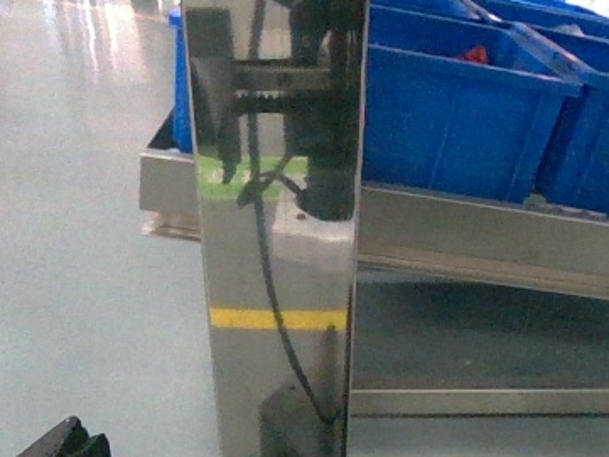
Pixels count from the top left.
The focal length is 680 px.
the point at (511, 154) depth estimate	0.832 meters
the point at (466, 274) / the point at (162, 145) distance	0.405 meters
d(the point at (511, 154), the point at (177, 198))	0.406 meters
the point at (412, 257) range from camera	0.836 meters
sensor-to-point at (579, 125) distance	0.821 meters
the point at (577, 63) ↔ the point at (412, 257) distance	0.309 meters
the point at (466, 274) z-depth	0.848 meters
